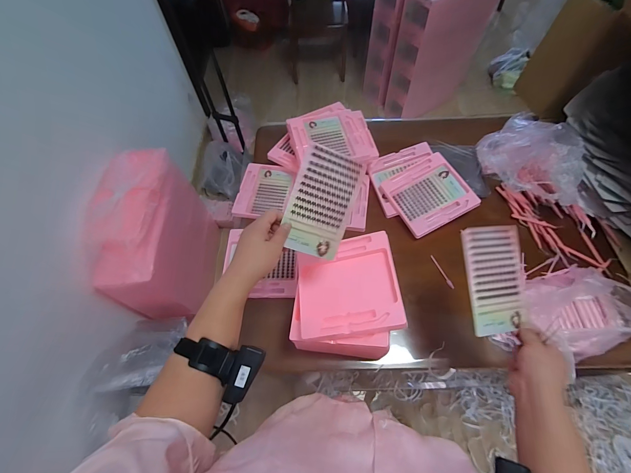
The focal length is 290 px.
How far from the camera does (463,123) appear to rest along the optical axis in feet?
3.651

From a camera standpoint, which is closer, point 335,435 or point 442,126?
point 335,435

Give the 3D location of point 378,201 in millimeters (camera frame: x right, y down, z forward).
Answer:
(183, -100, 853)

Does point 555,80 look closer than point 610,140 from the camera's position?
No

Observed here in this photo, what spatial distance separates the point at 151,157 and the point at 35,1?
23.76 inches

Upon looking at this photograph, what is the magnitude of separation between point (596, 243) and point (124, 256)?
1420 mm

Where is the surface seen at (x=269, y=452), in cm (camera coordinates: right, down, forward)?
(-4.1, 19.2, 26.2)

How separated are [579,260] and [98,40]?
1.935 meters

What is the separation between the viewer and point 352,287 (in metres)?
0.575

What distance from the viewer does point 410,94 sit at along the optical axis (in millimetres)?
2052

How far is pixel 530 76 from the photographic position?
0.984 metres

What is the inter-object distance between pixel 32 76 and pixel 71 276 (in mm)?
678

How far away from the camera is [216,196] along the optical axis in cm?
194.8

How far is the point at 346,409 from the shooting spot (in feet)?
1.233

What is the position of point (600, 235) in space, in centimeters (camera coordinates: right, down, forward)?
(75.4, -0.3, 77.9)

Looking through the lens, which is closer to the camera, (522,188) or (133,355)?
(522,188)

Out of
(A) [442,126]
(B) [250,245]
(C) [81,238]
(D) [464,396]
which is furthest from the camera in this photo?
(D) [464,396]

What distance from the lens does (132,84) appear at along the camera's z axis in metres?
1.509

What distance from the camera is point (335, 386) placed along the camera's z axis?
134.1cm

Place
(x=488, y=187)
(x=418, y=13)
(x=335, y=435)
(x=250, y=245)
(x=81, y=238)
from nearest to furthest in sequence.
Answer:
(x=335, y=435) < (x=250, y=245) < (x=488, y=187) < (x=81, y=238) < (x=418, y=13)

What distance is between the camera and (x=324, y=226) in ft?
1.630

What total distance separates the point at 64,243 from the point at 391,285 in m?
1.035

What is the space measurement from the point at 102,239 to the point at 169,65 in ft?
4.176
